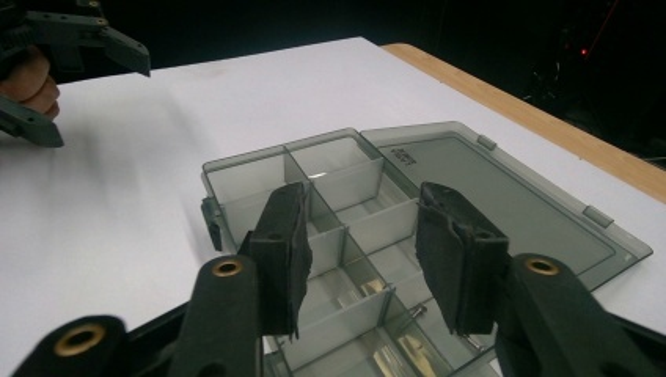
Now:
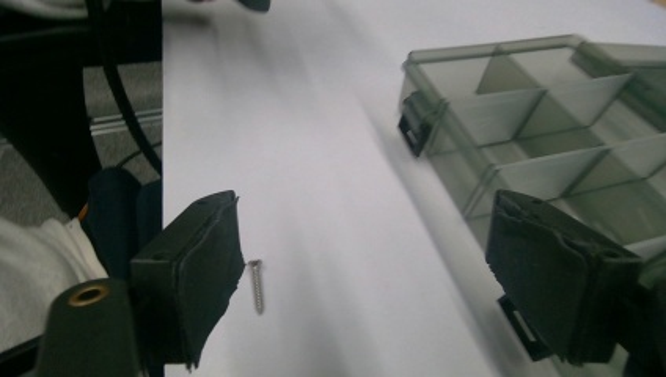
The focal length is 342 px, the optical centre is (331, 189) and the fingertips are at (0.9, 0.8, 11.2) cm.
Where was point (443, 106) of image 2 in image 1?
[219, 210]
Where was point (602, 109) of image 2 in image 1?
[377, 184]
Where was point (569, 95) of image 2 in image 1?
[339, 179]
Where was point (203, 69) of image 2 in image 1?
[31, 190]
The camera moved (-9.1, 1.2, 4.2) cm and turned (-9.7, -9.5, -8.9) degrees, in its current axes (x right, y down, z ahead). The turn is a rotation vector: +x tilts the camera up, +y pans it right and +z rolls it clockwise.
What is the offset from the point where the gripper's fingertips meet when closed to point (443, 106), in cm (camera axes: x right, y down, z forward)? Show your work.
Match in image 1: (219, 210)
Lens distortion: small
With the camera's turn undone = (219, 210) rotated by (9.7, 9.5, 8.9) degrees = (281, 140)
Shift in x = 281 − 443 = -162 px
Pixels from centre = 281 − 331 = -50 px
Depth = (focal length × move right − pixels from centre × move ahead) ÷ shift = (342 × (-9.1) − (-50) × 4.2) ÷ (-162) = (-3112.2 − (-210)) ÷ (-162) = -2902.2 ÷ (-162) = 17.9 cm
Right of the camera = (x − centre x) × depth ÷ focal length = (443 − 331) × 17.9 ÷ 342 = 5.9 cm
Down from the camera = (y − centre y) × depth ÷ focal length = (106 − 189) × 17.9 ÷ 342 = -4.3 cm
From the fingertips = (right, down, depth) − fingertips = (5.9, -4.3, 17.9) − (0.9, 0.8, 11.2) = (5.0, -5.1, 6.7) cm
If I closed now, would that point be between the fingertips? no
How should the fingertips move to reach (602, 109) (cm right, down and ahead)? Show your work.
Match in image 1: (377, 184)
Lens distortion: small
With the camera's turn undone = (377, 184) rotated by (9.7, 9.5, 8.9) degrees = (443, 136)
Shift in x = 443 − 602 = -159 px
Pixels from centre = 443 − 331 = 112 px
Depth = (focal length × move right − pixels from centre × move ahead) ÷ shift = (342 × (-9.1) − 112 × 4.2) ÷ (-159) = (-3112.2 − 470.4) ÷ (-159) = -3582.6 ÷ (-159) = 22.5 cm
Right of the camera ≈ 18.0 cm
Down from the camera ≈ -5.4 cm
From the fingertips = (right, down, depth) − fingertips = (18.0, -5.4, 22.5) − (0.9, 0.8, 11.2) = (17.1, -6.2, 11.3) cm
If I closed now, would that point be between the fingertips? no
